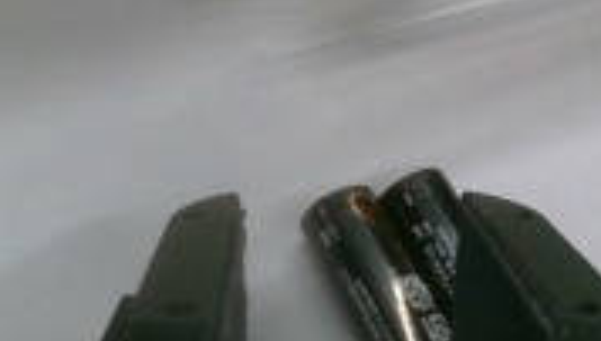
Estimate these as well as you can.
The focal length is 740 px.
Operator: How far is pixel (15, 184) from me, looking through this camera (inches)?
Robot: 4.9 in
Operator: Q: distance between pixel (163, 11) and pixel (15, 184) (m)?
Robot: 0.050 m
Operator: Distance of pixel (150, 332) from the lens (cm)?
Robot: 7.1 cm
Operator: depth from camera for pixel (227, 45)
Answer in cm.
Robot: 15.3 cm
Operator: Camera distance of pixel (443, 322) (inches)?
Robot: 4.6 in
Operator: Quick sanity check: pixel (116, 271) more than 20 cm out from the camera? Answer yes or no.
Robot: no
